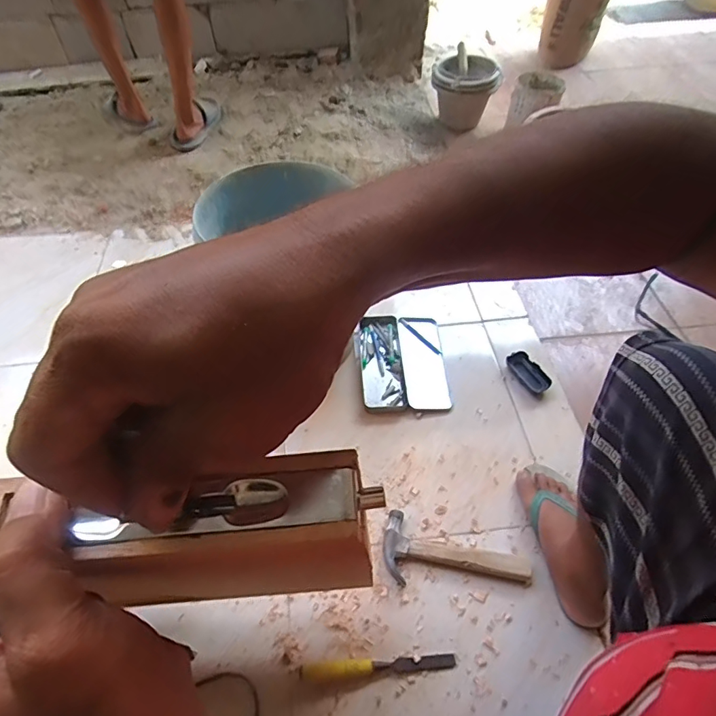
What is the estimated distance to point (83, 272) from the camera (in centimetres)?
124.1

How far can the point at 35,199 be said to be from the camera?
4.840 feet

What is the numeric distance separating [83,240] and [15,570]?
4.677 ft

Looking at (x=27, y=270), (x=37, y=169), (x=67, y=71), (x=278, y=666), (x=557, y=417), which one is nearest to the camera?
(x=278, y=666)

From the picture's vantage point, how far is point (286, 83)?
6.546 feet

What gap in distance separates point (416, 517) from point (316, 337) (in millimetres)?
779

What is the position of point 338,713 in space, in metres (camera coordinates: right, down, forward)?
(-0.028, 0.523, 0.684)

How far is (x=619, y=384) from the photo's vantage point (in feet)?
1.595

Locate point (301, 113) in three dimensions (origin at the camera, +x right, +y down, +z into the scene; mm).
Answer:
(-222, -956, 1820)

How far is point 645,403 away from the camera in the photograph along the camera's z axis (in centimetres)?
45.6

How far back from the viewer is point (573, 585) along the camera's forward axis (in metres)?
0.695

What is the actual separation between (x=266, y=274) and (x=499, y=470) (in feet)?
2.834

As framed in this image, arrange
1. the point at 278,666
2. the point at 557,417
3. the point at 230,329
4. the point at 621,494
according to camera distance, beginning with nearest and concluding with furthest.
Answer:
the point at 230,329 → the point at 621,494 → the point at 278,666 → the point at 557,417

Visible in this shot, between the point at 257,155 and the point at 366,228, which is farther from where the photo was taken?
the point at 257,155

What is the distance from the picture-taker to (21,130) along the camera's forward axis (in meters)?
1.689

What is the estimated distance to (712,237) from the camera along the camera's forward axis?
0.783 ft

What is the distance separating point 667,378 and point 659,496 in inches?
4.41

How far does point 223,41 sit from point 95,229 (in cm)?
127.2

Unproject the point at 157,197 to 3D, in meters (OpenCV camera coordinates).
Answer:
(-0.640, -0.514, 1.489)

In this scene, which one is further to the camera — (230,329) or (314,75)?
(314,75)

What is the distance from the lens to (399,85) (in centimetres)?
204.4

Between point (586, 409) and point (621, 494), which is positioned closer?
point (621, 494)

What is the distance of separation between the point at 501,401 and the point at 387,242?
2.972ft
